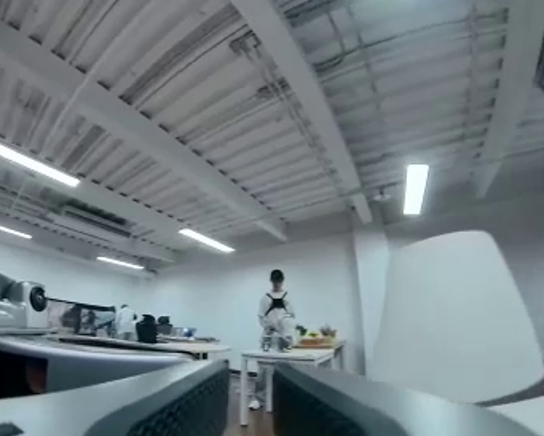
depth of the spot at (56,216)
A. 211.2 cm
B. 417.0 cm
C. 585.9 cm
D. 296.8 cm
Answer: D
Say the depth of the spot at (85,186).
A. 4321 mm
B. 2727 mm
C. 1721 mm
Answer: B
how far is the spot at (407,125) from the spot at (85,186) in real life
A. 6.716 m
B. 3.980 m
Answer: B
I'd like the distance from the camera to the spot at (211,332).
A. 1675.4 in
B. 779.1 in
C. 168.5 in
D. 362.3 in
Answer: C
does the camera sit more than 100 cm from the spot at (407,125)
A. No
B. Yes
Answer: B
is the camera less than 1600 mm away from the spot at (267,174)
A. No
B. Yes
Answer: A
